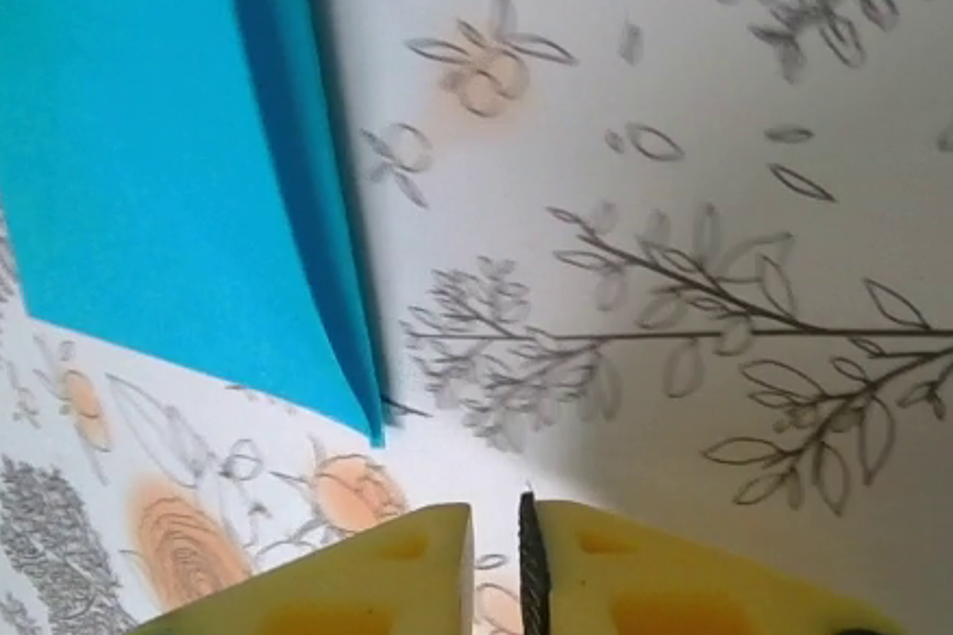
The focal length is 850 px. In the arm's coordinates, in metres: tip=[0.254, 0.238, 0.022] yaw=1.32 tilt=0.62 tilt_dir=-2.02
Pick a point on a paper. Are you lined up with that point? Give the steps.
Paper: pixel (138, 64)
Going straight down, the gripper lands at: (556, 483)
Gap right in the picture ≈ -0.068 m
Gap up in the picture ≈ 0.047 m
Picture right, in the arm's axes = (cos(yaw), sin(yaw)) = (cos(1.32), sin(1.32)) = (0.248, 0.969)
Picture up, in the arm's axes = (-sin(yaw), cos(yaw)) = (-0.969, 0.248)
Move = gap right · picture right + gap up · picture up = -0.068 · (0.248, 0.969) + 0.047 · (-0.969, 0.248) = (-0.062, -0.054) m
Goal = tip + move = (0.254, 0.238) + (-0.062, -0.054) = (0.192, 0.184) m
Length of the move = √((-0.062)² + (-0.054)²) = 0.082 m
Lined up (within 0.02 m)? 0.082 ≥ 0.02, so no
